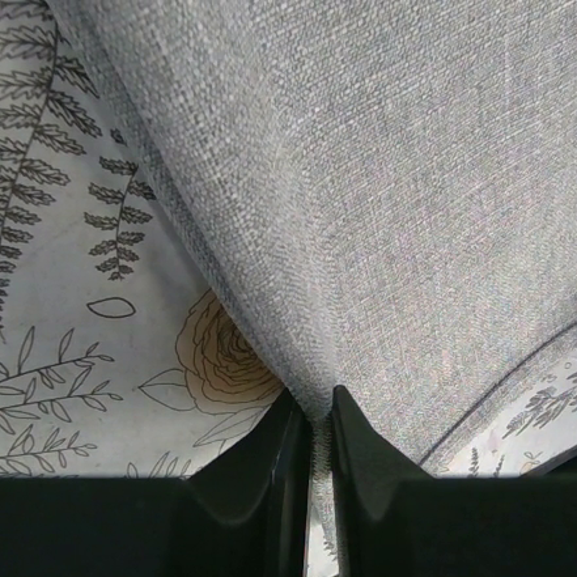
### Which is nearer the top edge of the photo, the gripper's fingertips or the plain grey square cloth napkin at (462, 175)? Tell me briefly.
The plain grey square cloth napkin at (462, 175) is nearer the top of the photo than the gripper's fingertips.

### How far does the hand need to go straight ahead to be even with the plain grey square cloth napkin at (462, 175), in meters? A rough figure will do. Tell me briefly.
Roughly 0.04 m.

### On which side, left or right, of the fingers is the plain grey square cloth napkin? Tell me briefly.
It's right for the plain grey square cloth napkin.

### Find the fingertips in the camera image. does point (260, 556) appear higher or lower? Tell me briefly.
Point (260, 556) is lower in the camera image.

